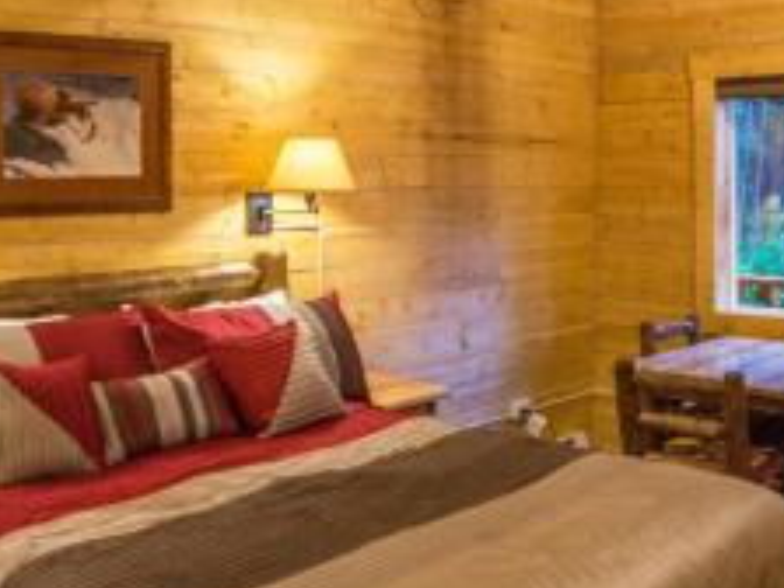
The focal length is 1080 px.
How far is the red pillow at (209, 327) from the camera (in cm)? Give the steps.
Edge pixels: (141, 325), (273, 325)
Real size ≈ 40.1 cm
Size in the image = 273 - 141 = 132 px
Depth = focal length * real size / size in the image = 1080 * 40.1 / 132 = 328.1 cm
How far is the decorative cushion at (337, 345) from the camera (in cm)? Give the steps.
Edge pixels: (319, 296), (366, 402)
Real size ≈ 39.0 cm
Size in the image = sqrt((366 - 319)^2 + (402 - 296)^2) = 116 px
Depth = focal length * real size / size in the image = 1080 * 39.0 / 116 = 363.1 cm
